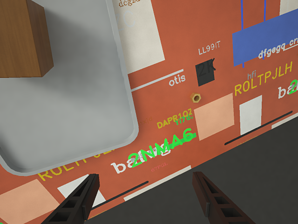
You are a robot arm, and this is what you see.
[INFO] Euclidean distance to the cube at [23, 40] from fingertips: 133 mm
